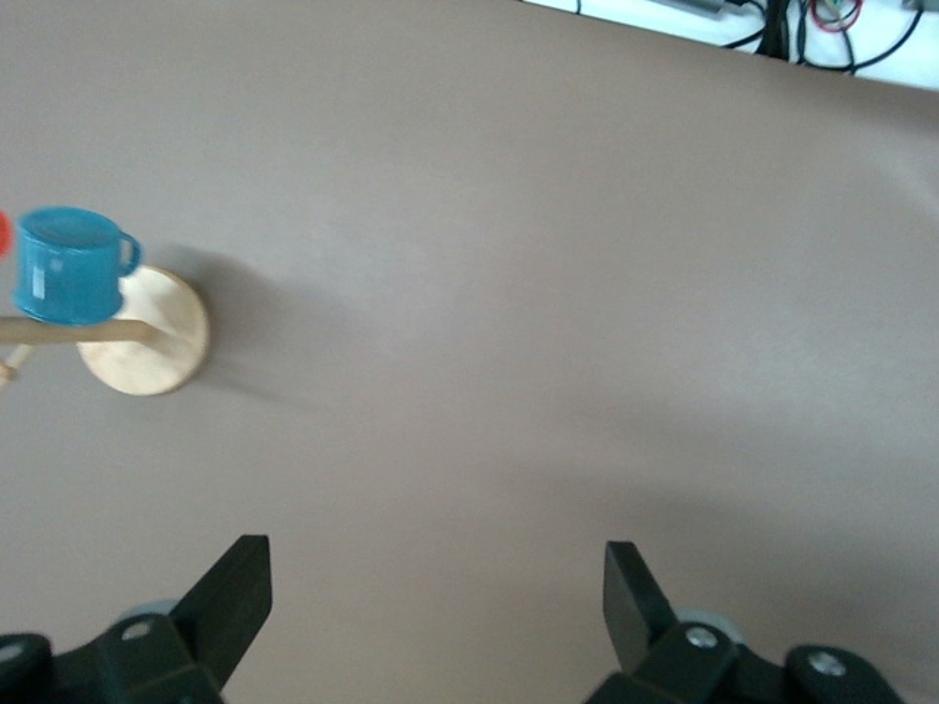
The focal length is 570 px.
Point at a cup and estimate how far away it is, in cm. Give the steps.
Position in the image: (74, 253)
Edge pixels: (75, 325), (80, 209)
Size in the image = √((80 − 75)² + (325 − 209)²) = 116 px
True size ≈ 9.0 cm
Distance from the camera = focal length × true size ÷ size in the image = 570 × 9.0 ÷ 116 = 44.2 cm
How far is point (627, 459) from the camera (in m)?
0.563
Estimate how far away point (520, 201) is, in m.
0.553
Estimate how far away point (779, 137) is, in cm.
53.9
